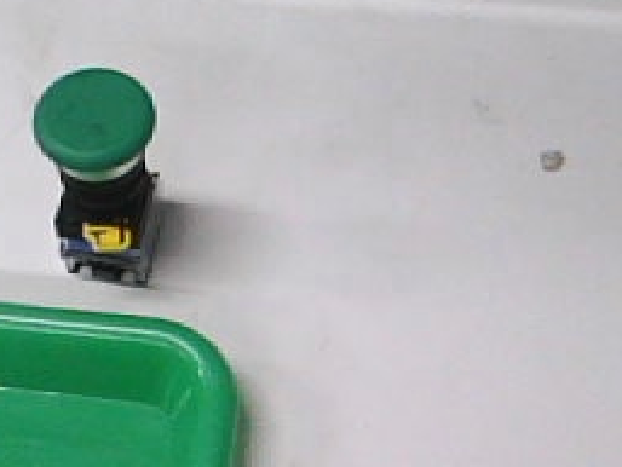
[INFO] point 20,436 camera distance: 383 millimeters
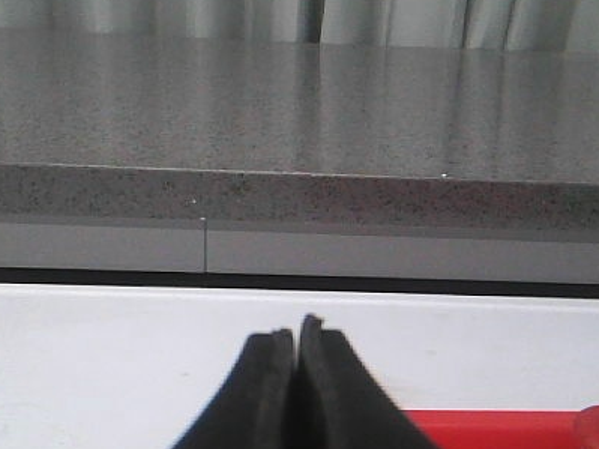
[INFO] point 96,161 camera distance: 546 millimeters
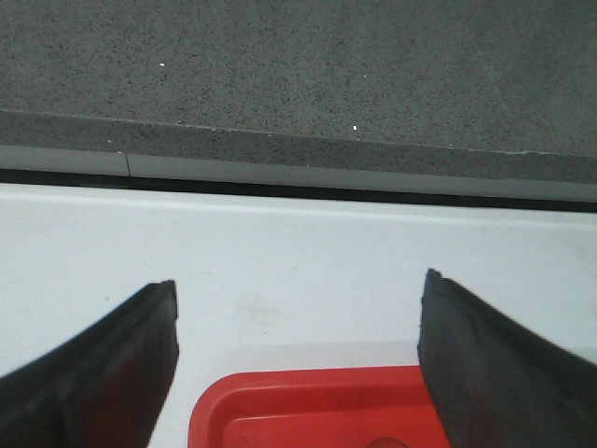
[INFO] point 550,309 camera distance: 456 millimeters
